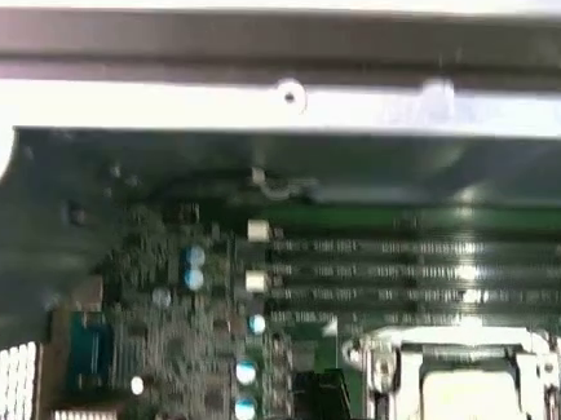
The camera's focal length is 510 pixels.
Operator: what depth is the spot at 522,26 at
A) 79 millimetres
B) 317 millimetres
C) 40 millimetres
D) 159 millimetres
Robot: A
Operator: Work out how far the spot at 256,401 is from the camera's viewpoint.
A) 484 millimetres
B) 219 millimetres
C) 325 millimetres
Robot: B
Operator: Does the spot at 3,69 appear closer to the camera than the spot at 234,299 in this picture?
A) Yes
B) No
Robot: A
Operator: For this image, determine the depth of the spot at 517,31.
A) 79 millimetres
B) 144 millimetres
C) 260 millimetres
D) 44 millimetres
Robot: A
